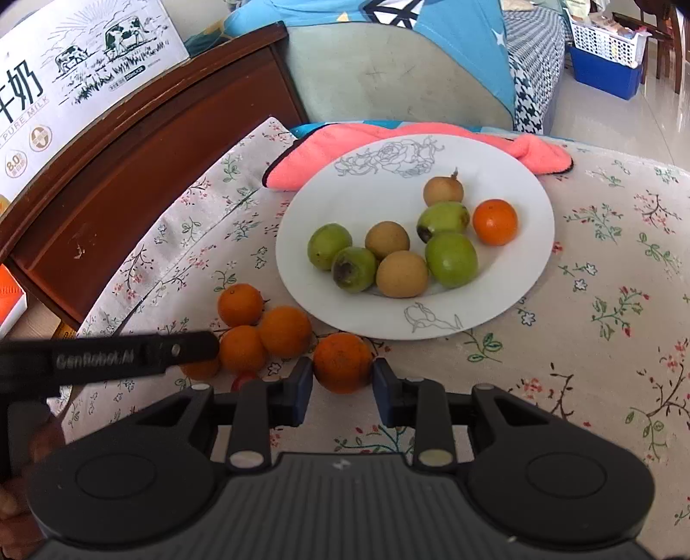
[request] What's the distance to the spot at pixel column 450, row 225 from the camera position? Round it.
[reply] approx. 19 cm
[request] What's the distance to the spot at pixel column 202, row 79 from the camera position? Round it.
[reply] approx. 31 cm
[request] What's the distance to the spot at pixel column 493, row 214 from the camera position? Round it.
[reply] approx. 18 cm
